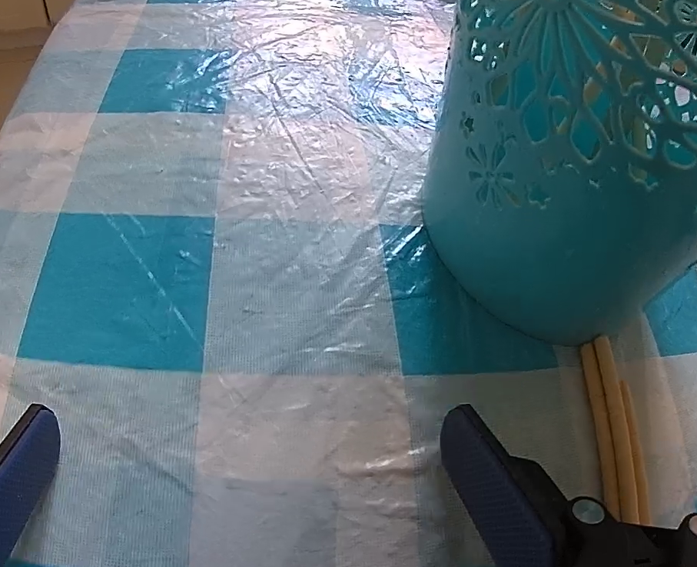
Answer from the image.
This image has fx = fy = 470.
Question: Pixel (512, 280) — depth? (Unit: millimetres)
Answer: 136 millimetres, roughly.

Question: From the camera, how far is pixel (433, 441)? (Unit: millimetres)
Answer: The camera is 123 millimetres from pixel (433, 441).

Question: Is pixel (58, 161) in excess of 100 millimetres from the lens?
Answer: Yes

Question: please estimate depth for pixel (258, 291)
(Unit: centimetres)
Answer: The depth is 13.9 centimetres.

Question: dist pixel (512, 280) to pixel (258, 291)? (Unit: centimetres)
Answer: roughly 7.6 centimetres

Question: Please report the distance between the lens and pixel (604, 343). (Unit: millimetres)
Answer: It's about 144 millimetres away.

